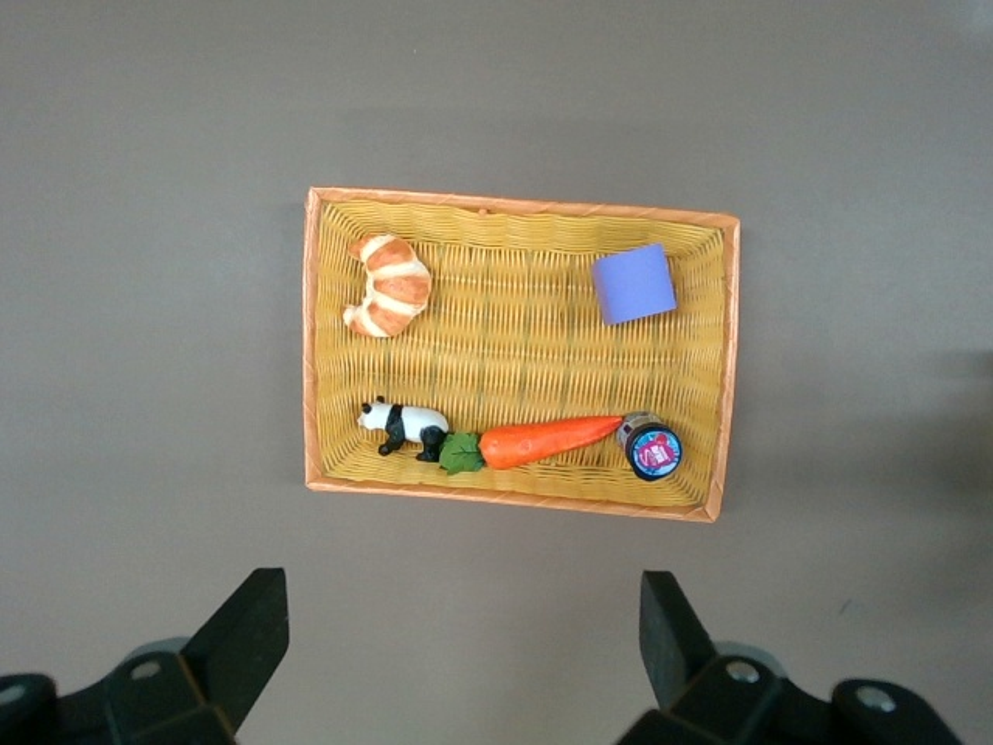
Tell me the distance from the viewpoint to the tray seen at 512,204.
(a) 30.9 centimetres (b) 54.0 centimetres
(b) 54.0 centimetres
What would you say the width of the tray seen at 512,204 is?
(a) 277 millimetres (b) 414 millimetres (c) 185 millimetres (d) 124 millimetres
(a) 277 millimetres
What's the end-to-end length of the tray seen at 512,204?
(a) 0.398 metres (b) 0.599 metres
(a) 0.398 metres
